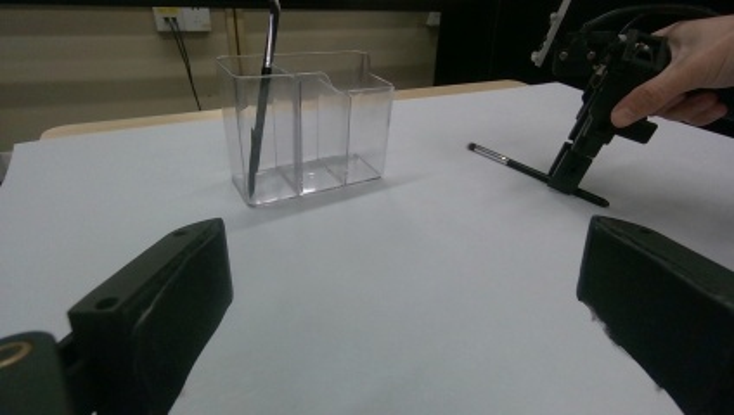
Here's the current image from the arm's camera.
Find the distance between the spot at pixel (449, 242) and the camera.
27.7 cm

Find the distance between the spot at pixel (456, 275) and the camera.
24.8 cm

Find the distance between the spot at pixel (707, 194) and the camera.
37.3 cm

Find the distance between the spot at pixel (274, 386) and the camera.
17.6 cm

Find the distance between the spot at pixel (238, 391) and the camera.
17.2 cm

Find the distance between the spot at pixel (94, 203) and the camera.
28.6 cm

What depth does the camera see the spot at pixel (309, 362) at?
18.8 cm

